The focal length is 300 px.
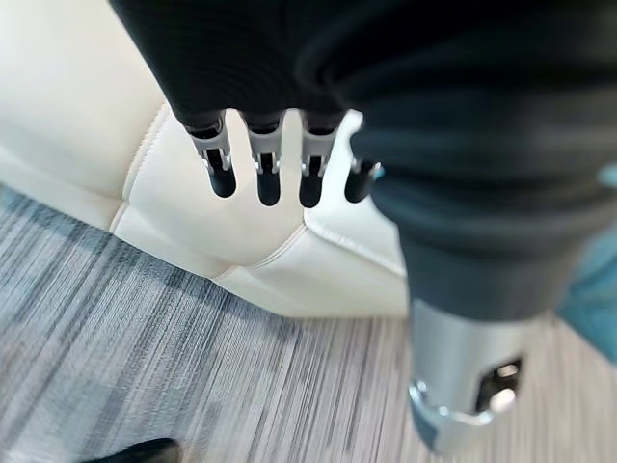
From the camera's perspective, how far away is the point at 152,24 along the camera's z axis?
63 mm

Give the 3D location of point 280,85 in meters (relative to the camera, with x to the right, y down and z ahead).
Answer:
(-0.008, -0.040, 0.073)

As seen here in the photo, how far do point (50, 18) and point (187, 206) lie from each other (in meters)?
0.17

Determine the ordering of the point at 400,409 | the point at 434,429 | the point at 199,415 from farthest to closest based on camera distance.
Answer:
the point at 400,409
the point at 199,415
the point at 434,429

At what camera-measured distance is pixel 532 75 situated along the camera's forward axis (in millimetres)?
40

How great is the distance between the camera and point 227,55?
0.219ft

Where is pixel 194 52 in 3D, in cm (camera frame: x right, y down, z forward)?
(-2.7, -4.4, 6.8)

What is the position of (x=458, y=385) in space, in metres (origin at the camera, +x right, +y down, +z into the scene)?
(0.033, 0.031, 0.069)

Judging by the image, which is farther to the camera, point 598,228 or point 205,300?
point 205,300

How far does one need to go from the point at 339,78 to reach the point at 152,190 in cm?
29.9

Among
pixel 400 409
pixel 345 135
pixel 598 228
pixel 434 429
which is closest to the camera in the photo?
pixel 598 228

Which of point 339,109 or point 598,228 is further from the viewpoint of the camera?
point 339,109

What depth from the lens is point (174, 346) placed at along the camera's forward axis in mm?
574

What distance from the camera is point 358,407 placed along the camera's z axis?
31.93 inches

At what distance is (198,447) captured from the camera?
567 mm

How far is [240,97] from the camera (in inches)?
3.20

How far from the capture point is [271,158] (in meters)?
0.18

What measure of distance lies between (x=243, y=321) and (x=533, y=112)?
26.55 inches

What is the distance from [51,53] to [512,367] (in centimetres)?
32.5

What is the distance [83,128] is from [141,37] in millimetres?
244

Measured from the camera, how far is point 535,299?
2.15 inches

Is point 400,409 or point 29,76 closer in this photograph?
point 29,76

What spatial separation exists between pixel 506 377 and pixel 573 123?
5.0cm
